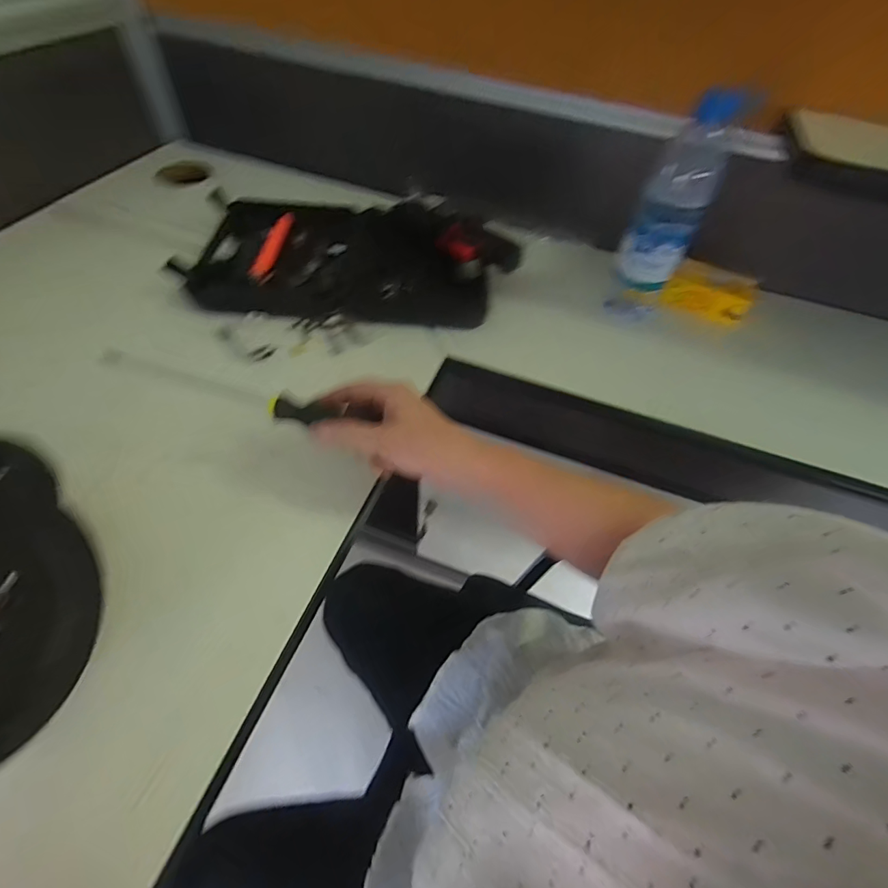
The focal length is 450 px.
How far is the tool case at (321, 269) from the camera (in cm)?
55.6
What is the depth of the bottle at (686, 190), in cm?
46.0
